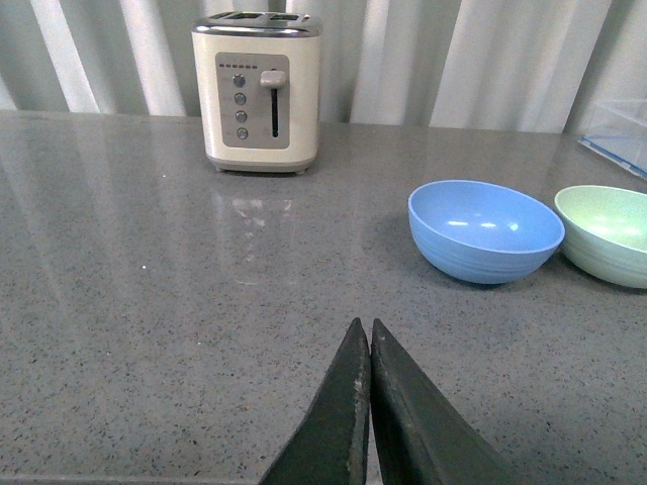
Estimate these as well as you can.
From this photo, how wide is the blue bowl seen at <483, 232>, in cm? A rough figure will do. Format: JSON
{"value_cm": 11}
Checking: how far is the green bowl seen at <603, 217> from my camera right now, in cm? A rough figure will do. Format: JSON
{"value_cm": 43}
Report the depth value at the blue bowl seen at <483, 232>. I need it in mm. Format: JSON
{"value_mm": 407}
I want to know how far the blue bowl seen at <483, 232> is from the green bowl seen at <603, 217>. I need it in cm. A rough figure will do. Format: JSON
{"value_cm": 14}
